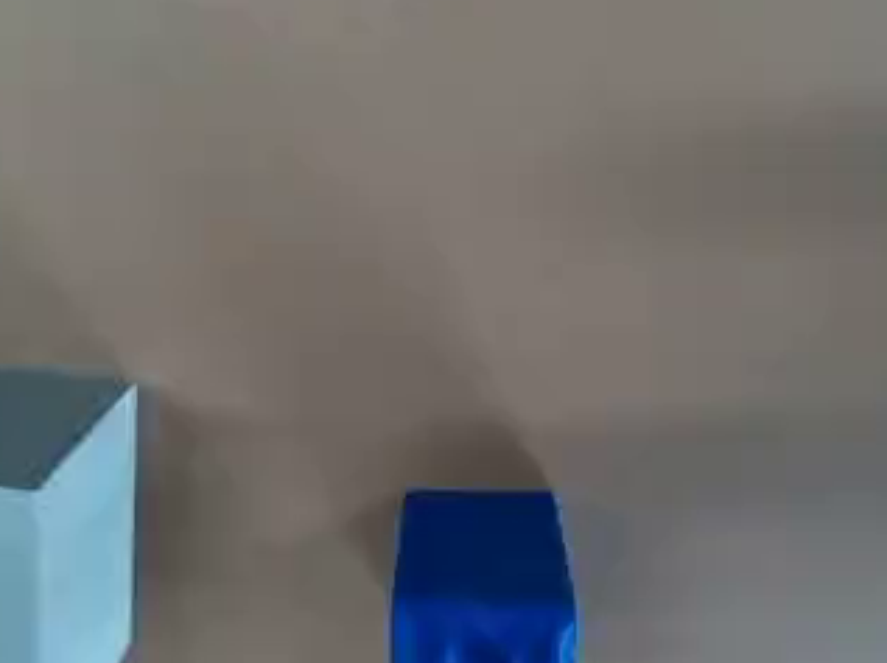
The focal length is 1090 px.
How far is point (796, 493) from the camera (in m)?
0.318
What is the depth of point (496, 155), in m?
0.295
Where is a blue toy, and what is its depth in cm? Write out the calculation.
Location: (485, 597)
Edges: (391, 638), (573, 643)
Apparent span = √((573 - 391)² + (643 - 638)²) = 182 px
Actual span ≈ 4.3 cm
Distance = focal length · actual span / apparent span = 1090 · 4.3 / 182 = 25.8 cm
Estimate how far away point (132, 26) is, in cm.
29.1
